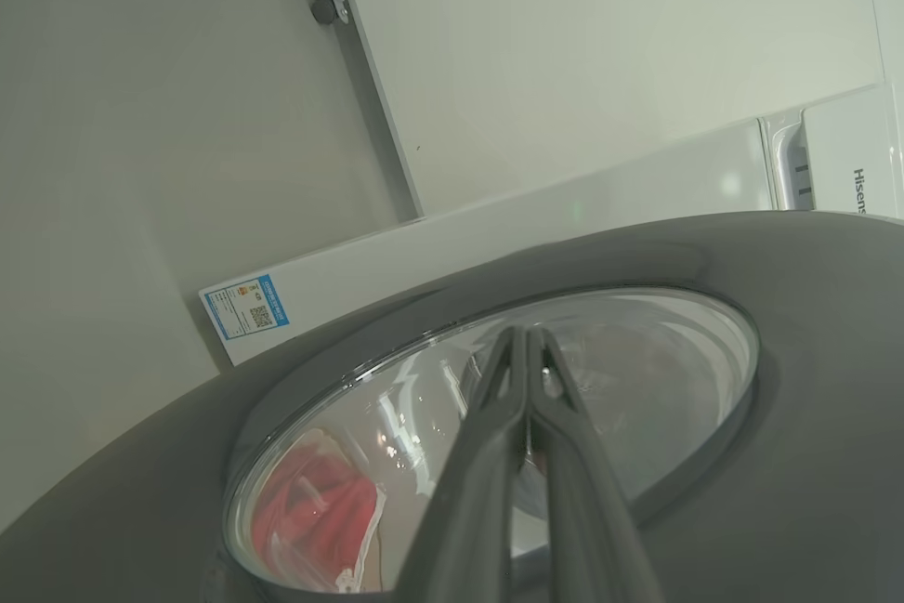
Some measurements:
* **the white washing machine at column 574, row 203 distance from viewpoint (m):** 0.455
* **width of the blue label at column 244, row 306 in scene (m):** 0.064
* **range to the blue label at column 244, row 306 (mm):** 561
